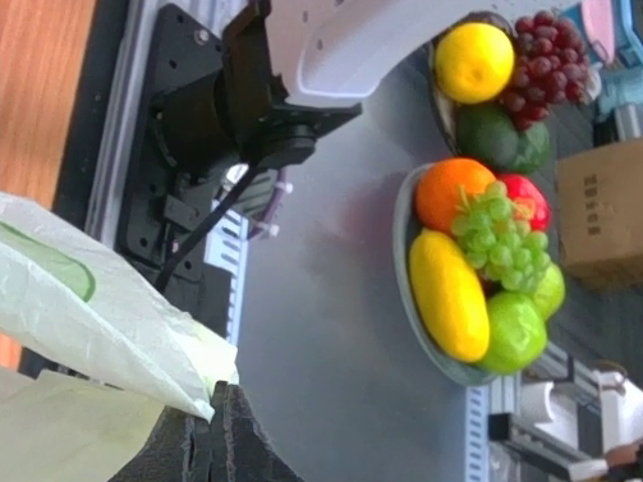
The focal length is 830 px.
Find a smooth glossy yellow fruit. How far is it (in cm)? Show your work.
Position in the image: (473, 49)
Edge pixels: (435, 63), (514, 63)
Span in the image = 514 - 435 = 79 px
Physical span ≈ 7.8 cm
Distance = focal length × physical span / span in the image = 830 × 7.8 / 79 = 81.9 cm
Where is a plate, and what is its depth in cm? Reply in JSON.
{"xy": [467, 375], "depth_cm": 78.2}
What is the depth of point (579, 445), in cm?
96.6
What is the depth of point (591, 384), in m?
1.018
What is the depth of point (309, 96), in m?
0.477
